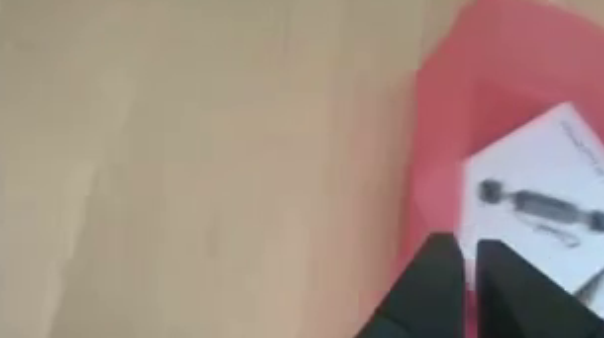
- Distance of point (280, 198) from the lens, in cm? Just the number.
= 29.5
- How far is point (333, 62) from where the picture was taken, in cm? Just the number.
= 32.3
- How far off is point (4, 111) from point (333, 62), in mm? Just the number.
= 142
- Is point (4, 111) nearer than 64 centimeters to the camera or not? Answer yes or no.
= Yes
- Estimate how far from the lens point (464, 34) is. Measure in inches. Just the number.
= 11.1
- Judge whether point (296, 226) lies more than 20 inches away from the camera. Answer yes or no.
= No
